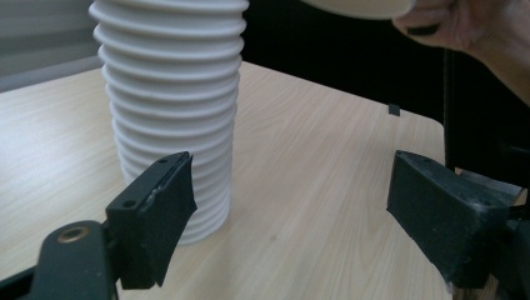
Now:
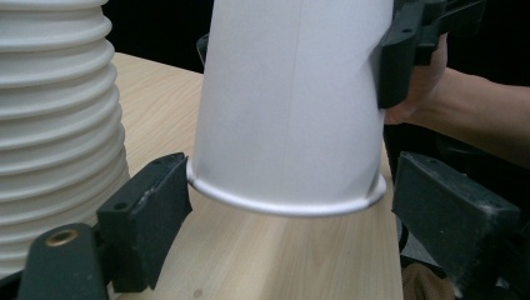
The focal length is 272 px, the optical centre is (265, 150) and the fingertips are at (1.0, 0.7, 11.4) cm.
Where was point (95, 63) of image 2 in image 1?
[226, 71]
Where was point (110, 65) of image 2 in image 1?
[237, 74]
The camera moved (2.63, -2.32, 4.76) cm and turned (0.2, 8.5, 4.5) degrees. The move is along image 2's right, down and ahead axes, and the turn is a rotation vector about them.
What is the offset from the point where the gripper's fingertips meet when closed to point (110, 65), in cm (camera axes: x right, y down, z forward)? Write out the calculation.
Match in image 1: (237, 74)
Lens distortion: small
Without the rotation = (237, 74) rotated by (-0.2, -8.5, -4.5) degrees = (189, 77)
Shift in x = 189 − 110 = 79 px
Pixels from centre = 189 − 265 = -76 px
Depth = (focal length × move right − pixels from centre × move ahead) ÷ shift = (272 × 2.63 − (-76) × 4.76) ÷ 79 = (715.36 − (-361.76)) ÷ 79 = 1077.12 ÷ 79 = 13.6 cm
Right of the camera = (x − centre x) × depth ÷ focal length = (110 − 265) × 13.6 ÷ 272 = -7.8 cm
Down from the camera = (y − centre y) × depth ÷ focal length = (65 − 150) × 13.6 ÷ 272 = -4.2 cm
From the fingertips = (right, down, depth) − fingertips = (-7.8, -4.2, 13.6) − (1.0, 0.7, 11.4) = (-8.8, -4.9, 2.2) cm
Would closing now pinch that exact spot? no
